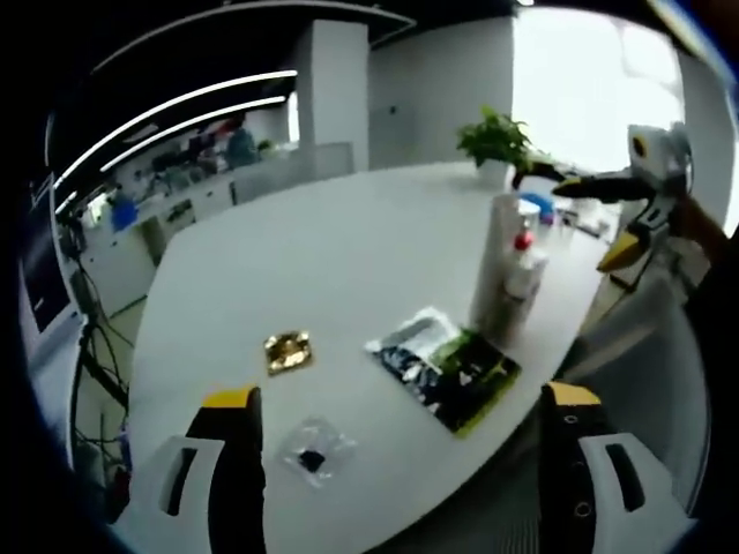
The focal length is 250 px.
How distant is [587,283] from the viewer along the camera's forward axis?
0.390 metres

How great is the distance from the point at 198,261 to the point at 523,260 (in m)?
0.710

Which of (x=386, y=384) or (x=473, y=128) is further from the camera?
(x=473, y=128)

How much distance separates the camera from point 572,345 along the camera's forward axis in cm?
28.0

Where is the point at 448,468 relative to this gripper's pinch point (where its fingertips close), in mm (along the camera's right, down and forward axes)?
(53, 118, 50)

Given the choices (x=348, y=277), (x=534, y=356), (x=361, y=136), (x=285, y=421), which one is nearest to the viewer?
(x=285, y=421)

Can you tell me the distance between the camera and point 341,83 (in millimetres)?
1957

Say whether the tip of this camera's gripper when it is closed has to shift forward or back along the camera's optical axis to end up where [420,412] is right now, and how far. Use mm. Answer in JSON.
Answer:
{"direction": "forward", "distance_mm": 101}

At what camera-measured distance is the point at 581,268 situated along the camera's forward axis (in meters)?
0.435

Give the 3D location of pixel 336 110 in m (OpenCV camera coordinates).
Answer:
(-0.622, -1.903, 2.140)

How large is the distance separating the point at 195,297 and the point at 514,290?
1.802 feet

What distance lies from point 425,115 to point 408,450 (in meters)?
3.099

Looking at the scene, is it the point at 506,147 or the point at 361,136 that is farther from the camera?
the point at 361,136

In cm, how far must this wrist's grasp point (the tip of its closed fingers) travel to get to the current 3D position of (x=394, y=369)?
15.1

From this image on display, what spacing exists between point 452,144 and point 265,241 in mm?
2545

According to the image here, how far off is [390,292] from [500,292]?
17.9 cm

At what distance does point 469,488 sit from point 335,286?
34.4 cm

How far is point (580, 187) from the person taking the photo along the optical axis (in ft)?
0.740

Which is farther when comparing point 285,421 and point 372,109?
point 372,109

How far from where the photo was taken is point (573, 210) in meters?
0.764

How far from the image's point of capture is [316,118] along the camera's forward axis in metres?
2.065

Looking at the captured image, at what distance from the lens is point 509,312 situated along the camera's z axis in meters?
0.254

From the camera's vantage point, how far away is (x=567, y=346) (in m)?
0.274

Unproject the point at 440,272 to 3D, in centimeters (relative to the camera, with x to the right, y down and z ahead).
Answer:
(8.3, -2.0, 42.7)

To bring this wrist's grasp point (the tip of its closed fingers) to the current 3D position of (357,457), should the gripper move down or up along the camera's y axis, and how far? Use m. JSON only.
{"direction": "down", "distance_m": 0.111}

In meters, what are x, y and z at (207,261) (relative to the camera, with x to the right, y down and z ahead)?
(-0.477, -0.059, 0.494)

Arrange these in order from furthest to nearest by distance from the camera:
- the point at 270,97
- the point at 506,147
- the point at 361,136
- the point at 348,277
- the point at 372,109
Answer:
the point at 270,97 → the point at 372,109 → the point at 361,136 → the point at 506,147 → the point at 348,277
